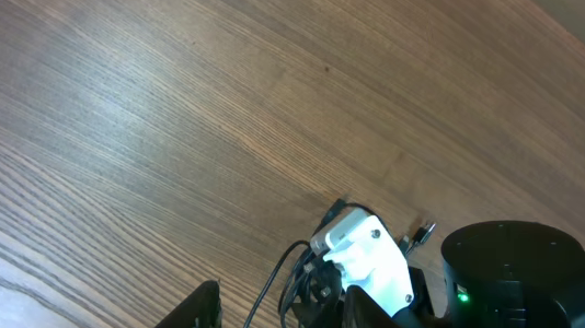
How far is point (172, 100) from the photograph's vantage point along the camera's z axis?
1.216ft

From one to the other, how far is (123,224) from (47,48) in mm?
190

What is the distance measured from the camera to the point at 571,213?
471 millimetres

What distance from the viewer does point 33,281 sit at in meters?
0.326

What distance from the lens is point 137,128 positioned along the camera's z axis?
36.0 centimetres

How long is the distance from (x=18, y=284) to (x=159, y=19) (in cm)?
29.7

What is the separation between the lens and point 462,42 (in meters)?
0.456

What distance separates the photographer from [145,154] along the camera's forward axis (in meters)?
0.359

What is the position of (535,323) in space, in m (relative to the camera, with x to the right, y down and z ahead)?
(0.096, 0.063, 0.139)

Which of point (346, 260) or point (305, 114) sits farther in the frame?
point (305, 114)

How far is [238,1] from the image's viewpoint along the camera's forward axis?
39.6 centimetres

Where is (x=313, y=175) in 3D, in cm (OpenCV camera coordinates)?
(2.3, 1.3, 39.7)

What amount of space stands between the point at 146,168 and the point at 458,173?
36.1 centimetres

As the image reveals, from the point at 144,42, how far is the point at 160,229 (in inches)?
7.67

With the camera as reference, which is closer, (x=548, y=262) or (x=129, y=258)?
(x=548, y=262)

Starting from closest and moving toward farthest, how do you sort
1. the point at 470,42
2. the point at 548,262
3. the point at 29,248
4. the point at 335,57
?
1. the point at 548,262
2. the point at 29,248
3. the point at 335,57
4. the point at 470,42

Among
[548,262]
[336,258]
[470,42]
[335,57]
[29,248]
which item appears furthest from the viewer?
[470,42]

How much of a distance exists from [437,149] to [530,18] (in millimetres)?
233

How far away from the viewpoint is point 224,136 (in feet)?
1.243

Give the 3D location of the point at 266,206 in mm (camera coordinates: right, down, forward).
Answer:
(-28, 46, 382)

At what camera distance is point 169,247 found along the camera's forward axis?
0.356 metres

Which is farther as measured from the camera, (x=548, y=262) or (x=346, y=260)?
(x=346, y=260)

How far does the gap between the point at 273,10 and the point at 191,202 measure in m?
0.232
